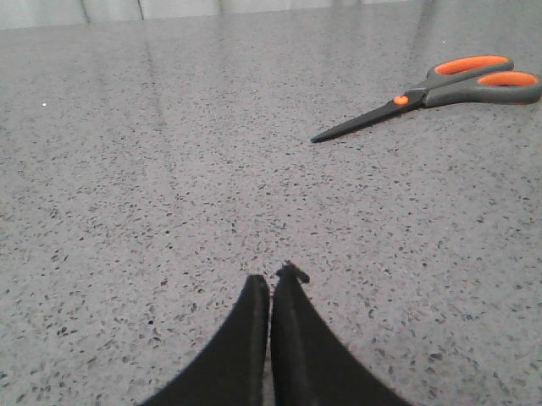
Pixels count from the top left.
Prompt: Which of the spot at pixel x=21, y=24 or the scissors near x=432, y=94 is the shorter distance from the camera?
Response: The scissors near x=432, y=94.

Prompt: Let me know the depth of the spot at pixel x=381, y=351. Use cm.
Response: 15 centimeters.

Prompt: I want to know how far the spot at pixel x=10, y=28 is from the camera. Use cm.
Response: 56 centimeters.

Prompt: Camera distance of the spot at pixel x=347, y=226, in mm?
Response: 201 millimeters.

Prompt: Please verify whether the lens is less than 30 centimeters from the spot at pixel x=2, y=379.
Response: Yes.

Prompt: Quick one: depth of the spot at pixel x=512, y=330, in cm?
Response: 15 centimeters.

